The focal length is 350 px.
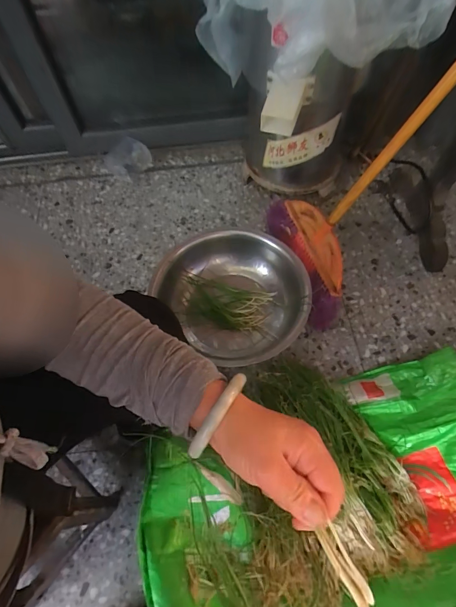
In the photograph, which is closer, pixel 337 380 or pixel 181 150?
pixel 337 380

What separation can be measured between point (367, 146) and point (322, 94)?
36.5cm

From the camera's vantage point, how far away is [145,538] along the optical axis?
55.4 centimetres

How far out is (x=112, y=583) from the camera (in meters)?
0.599

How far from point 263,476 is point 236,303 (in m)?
0.598

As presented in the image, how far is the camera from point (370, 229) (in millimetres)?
917

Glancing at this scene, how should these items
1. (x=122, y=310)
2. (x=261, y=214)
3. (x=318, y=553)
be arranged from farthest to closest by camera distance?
(x=261, y=214) > (x=318, y=553) > (x=122, y=310)

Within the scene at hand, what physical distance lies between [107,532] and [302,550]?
1.139ft

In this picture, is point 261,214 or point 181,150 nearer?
point 261,214

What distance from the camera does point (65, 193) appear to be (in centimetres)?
102.2

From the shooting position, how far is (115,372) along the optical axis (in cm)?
28.8

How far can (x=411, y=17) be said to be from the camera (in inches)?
22.84

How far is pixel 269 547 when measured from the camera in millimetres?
572

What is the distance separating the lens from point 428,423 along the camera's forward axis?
2.121 feet

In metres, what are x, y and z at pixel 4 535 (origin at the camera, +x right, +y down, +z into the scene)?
(-0.205, 0.213, 0.318)

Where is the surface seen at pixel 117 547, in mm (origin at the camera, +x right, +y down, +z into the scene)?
(-199, 437, 622)

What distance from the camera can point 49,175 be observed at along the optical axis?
1097mm

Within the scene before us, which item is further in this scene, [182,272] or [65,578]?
[182,272]

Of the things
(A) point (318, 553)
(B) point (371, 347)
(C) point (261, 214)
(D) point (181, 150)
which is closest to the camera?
(A) point (318, 553)

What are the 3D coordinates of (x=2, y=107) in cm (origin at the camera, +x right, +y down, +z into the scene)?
(-67.6, -59.0, 104.3)

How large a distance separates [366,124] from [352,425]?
0.797 metres

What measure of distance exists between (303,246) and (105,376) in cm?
60.2

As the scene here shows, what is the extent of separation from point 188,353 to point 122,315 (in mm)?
68
